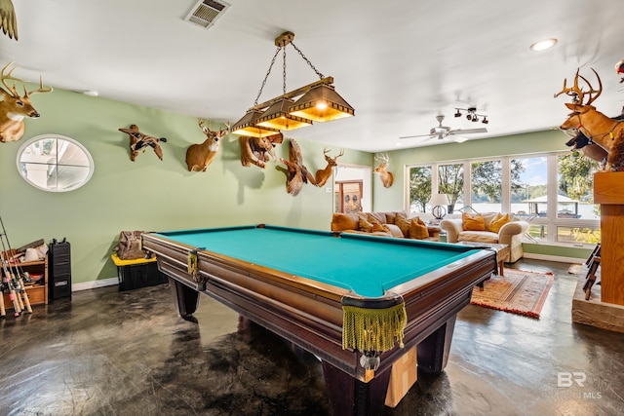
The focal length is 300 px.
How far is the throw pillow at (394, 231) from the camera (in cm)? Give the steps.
Edge pixels: (387, 224), (401, 238)
Real size ~ 37.4 cm
Size in pixels = sqrt((401 - 387)**2 + (238 - 224)**2) = 20 px
Depth = focal length * real size / size in pixels = 300 * 37.4 / 20 = 561.0 cm
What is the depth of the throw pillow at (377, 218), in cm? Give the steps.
Edge pixels: (365, 213), (385, 223)
Real size ~ 43.3 cm
Size in pixels = sqrt((385 - 365)**2 + (223 - 213)**2) = 22 px
Depth = focal length * real size / size in pixels = 300 * 43.3 / 22 = 590.5 cm
